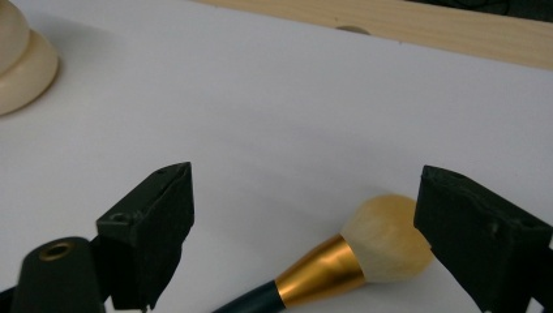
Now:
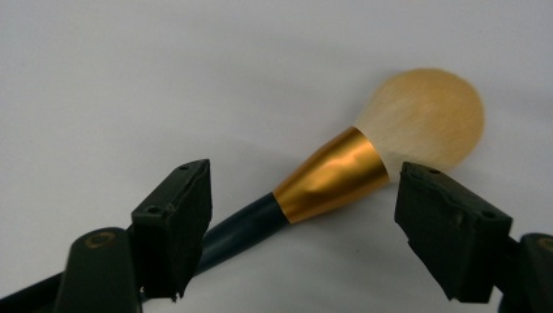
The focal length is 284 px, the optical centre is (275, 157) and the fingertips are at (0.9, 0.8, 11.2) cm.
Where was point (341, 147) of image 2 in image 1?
[328, 249]
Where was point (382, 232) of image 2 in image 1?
out of view
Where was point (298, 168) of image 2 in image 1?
[295, 263]
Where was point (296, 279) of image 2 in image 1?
out of view
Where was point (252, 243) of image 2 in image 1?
out of view
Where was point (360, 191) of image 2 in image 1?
[344, 286]
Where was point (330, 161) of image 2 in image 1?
[320, 259]
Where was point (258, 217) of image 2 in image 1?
[261, 299]
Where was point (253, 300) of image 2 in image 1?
out of view
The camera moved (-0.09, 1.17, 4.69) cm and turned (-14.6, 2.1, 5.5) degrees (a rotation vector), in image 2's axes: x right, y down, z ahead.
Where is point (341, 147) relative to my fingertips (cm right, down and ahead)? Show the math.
Match in image 1: (328, 249)
Lens distortion: small
Corrected for the turn = (328, 249) rotated by (14.6, -2.1, -5.5) degrees = (320, 169)
Shift in y = 169 - 147 = 22 px
Pixels from centre = 169 - 157 = 12 px
Depth = (focal length × move down - pixels from centre × move ahead) / shift = (284 × 1.17 - 12 × 4.69) / 22 = (332.28 - 56.28) / 22 = 276 / 22 = 12.5 cm
Right of the camera = (x - centre x) × depth / focal length = (341 - 275) × 12.5 / 284 = 2.9 cm
Down from the camera = (y - centre y) × depth / focal length = (147 - 157) × 12.5 / 284 = -0.4 cm
From the fingertips = (right, down, depth) - fingertips = (2.9, -0.4, 12.5) - (0.9, 0.8, 11.2) = (2.0, -1.2, 1.3) cm
Between the fingers? no
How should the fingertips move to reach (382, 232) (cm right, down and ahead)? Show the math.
Match in image 1: out of view, so can't triangulate
Estimated depth ≈ 12.9 cm
Right of the camera = (x - centre x) × depth / focal length = (382 - 275) × 12.9 / 284 = 4.9 cm
Down from the camera = (y - centre y) × depth / focal length = (232 - 157) × 12.9 / 284 = 3.4 cm
From the fingertips = (right, down, depth) - fingertips = (4.9, 3.4, 12.9) - (0.9, 0.8, 11.2) = (4.0, 2.6, 1.7) cm
Between the fingers? no
